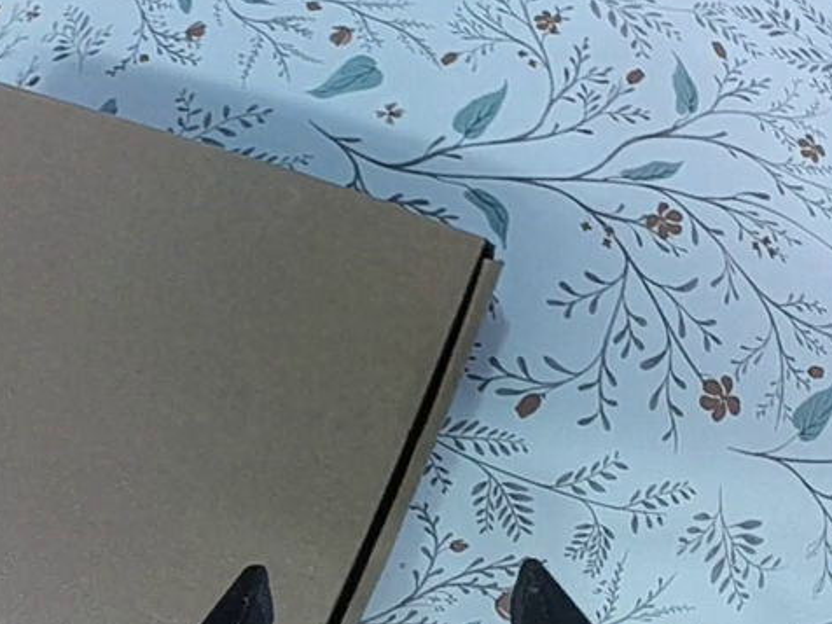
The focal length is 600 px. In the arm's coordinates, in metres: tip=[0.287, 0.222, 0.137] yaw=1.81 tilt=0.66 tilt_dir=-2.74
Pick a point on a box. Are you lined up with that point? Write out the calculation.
Box: at (138, 364)
Where the gripper would land if lowered vertically: (430, 493)
Gap right in the picture ≈ -0.087 m
Gap up in the picture ≈ 0.046 m
Picture right, in the arm's axes = (cos(yaw), sin(yaw)) = (cos(1.81), sin(1.81)) = (-0.237, 0.972)
Picture up, in the arm's axes = (-sin(yaw), cos(yaw)) = (-0.972, -0.237)
Move = gap right · picture right + gap up · picture up = -0.087 · (-0.237, 0.972) + 0.046 · (-0.972, -0.237) = (-0.024, -0.095) m
New position = tip + move = (0.287, 0.222) + (-0.024, -0.095) = (0.263, 0.127) m
Length of the move = √((-0.024)² + (-0.095)²) = 0.098 m
Lined up (within 0.02 m)? 0.098 ≥ 0.02, so no
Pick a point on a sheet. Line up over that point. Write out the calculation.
Sheet: at (658, 81)
Where the gripper would land if lowered vertically: (430, 493)
Gap right in the picture ≈ 0.110 m
Gap up in the picture ≈ 0.170 m
Picture right, in the arm's axes = (cos(yaw), sin(yaw)) = (cos(1.81), sin(1.81)) = (-0.237, 0.972)
Picture up, in the arm's axes = (-sin(yaw), cos(yaw)) = (-0.972, -0.237)
Move = gap right · picture right + gap up · picture up = 0.110 · (-0.237, 0.972) + 0.170 · (-0.972, -0.237) = (-0.191, 0.067) m
New position = tip + move = (0.287, 0.222) + (-0.191, 0.067) = (0.096, 0.289) m
Length of the move = √((-0.191)² + 0.067²) = 0.202 m
Already lined up (within 0.02 m)? 0.202 ≥ 0.02, so no
